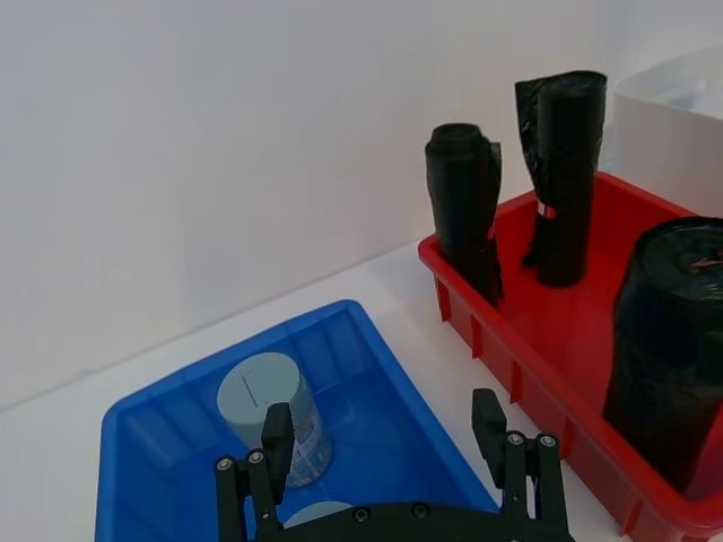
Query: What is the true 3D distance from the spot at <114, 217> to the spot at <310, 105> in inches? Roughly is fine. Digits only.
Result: 7
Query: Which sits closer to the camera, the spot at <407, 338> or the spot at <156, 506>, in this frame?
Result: spot at <156, 506>
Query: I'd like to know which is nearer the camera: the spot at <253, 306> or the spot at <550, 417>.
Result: spot at <550, 417>
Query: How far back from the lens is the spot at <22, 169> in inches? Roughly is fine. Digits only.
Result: 12
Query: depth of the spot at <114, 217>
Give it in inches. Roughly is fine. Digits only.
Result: 14
